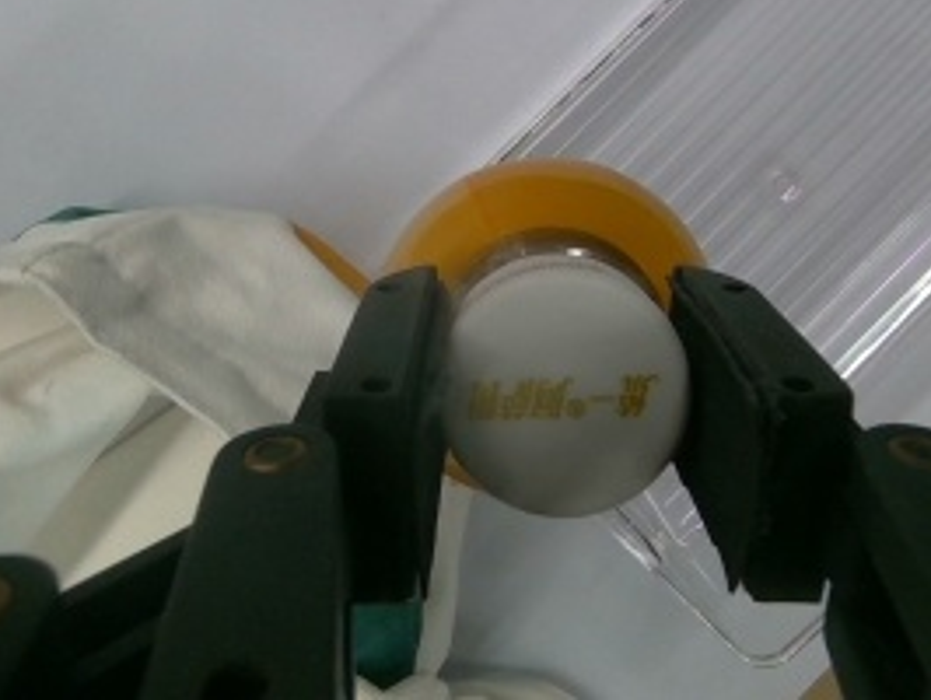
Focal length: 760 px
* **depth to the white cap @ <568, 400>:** 9 centimeters.
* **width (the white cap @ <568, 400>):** 3 centimeters.
